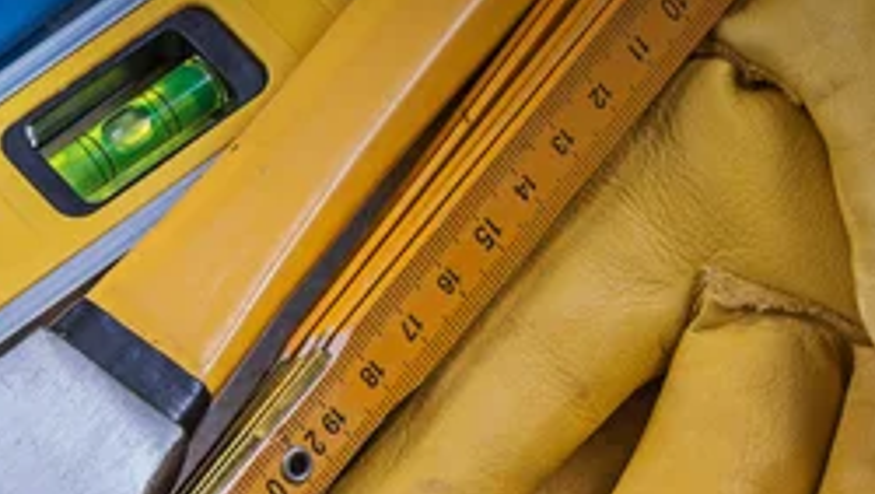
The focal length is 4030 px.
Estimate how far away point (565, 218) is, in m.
0.674
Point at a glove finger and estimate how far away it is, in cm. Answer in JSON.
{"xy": [589, 327], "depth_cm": 66.3}
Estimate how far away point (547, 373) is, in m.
0.666
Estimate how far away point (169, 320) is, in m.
0.663
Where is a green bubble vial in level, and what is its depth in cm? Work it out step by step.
Location: (141, 131)
Edges: (68, 183), (225, 82)
Size in pixels = sqrt((225 - 68)^2 + (183 - 82)^2) = 187 px
Real size: about 3.2 cm
Depth = focal length * real size / size in pixels = 4030 * 3.2 / 187 = 69.0 cm
